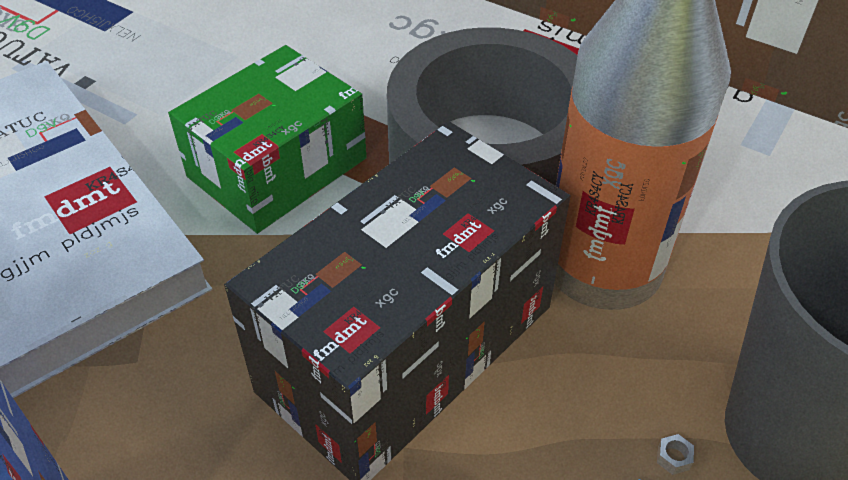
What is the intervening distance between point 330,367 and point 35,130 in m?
0.248

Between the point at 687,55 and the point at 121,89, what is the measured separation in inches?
13.17

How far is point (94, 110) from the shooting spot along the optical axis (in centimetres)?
48.9

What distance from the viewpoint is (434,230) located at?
0.327 m

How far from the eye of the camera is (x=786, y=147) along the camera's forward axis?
1.544 feet

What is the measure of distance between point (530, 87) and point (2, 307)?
275 millimetres

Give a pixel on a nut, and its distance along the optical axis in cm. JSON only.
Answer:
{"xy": [680, 446], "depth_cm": 34.7}

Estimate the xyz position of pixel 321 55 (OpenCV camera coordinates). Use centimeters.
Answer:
(-6.2, -11.1, 52.3)

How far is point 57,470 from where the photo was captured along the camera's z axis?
31.9 centimetres

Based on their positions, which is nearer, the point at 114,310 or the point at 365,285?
the point at 365,285

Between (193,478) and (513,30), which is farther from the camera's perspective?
(513,30)

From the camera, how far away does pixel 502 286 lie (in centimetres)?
33.7

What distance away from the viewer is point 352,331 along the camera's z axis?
0.296 metres

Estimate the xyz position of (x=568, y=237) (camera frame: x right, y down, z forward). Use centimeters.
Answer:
(6.3, -0.1, 37.7)

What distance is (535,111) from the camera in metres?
0.469

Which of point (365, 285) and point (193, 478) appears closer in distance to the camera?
point (365, 285)

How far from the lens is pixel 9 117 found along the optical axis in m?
0.449

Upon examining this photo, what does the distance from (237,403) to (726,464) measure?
20.1 centimetres
